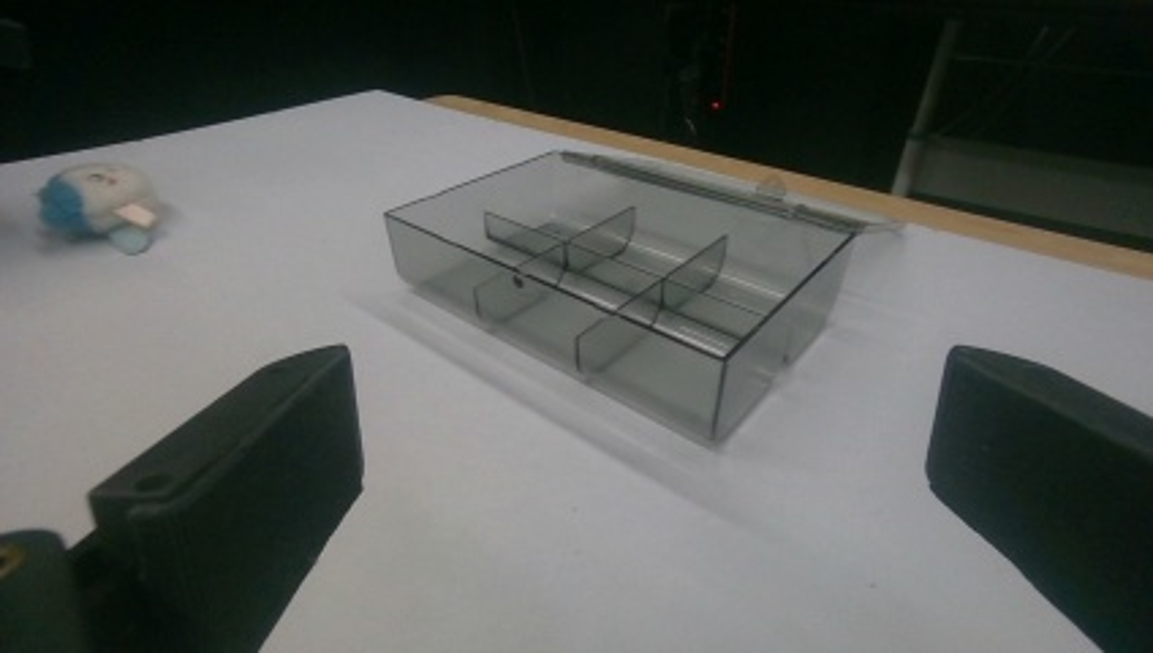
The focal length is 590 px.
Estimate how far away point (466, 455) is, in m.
0.21
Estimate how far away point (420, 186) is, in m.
0.43
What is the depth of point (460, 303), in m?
0.28
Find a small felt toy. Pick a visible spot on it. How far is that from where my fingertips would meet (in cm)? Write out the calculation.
Where the fingertips would meet: pixel (621, 371), depth ≈ 11.2 cm
Small felt toy: pixel (99, 197), depth ≈ 34.2 cm
Forward = object depth - fingertip depth = 34.2 - 11.2 = 23.0 cm
Right of the fingertips ≈ -28.6 cm
Down from the fingertips ≈ -8.5 cm
Total distance = √(forward² + right² + down²) = √(23.0² + (-28.6)² + (-8.5)²) = 37.7 cm
